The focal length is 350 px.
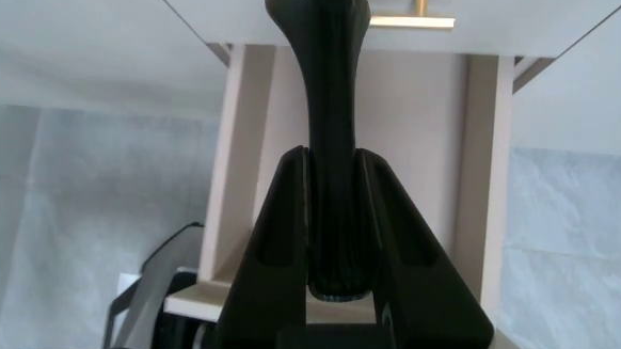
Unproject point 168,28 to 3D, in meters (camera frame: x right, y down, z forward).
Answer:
(-0.165, -0.169, 0.393)

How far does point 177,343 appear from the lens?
710mm

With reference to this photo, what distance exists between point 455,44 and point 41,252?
127.9 cm

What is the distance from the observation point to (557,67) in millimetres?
443

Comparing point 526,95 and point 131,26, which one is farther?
point 526,95

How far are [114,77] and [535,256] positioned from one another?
1.038 m

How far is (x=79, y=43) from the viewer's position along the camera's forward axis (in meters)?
0.463

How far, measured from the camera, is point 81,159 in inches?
42.60

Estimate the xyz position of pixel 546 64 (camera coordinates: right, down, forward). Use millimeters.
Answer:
(299, -139, 435)

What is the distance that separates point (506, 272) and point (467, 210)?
1.790 feet

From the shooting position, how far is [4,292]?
105.1 cm

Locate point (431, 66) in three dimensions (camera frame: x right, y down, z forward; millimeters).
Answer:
(197, -176, 562)

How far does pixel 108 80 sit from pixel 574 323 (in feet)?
3.964

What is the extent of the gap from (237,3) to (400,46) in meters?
0.194

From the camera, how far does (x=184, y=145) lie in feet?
3.439

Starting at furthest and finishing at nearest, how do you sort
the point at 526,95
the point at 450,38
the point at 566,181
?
the point at 566,181 → the point at 526,95 → the point at 450,38

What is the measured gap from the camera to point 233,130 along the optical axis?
0.456 meters

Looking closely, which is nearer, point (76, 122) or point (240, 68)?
point (240, 68)

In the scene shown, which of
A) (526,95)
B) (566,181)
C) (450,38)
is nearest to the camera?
(450,38)

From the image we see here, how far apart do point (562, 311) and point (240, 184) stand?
89.8 centimetres

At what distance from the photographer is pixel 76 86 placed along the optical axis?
712 mm

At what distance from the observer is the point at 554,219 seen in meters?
0.875

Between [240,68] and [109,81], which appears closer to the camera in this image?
[240,68]
